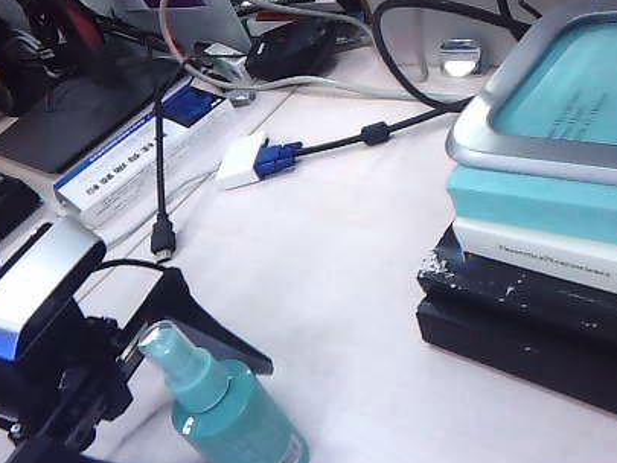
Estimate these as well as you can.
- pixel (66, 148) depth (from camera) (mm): 838
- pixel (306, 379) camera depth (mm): 425
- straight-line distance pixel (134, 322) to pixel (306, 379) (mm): 110
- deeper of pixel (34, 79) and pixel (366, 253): pixel (34, 79)
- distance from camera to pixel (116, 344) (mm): 393
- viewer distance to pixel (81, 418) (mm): 364
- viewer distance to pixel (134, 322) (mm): 401
